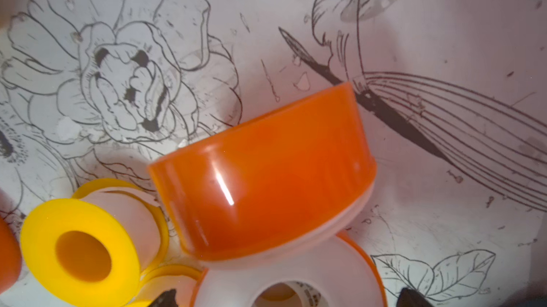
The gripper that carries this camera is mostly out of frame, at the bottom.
Sideways, where's the labelled roll located at (x=96, y=237) compared to the fingertips?
Left by 9.0 centimeters
Tell me how much farther the gripper must advance to line up with the labelled roll located at (x=96, y=237).
Approx. 2.5 centimeters
Robot, how far up or down in your own frame do you need to shift to line up with the labelled roll located at (x=96, y=237)?
Up by 1.0 centimeters
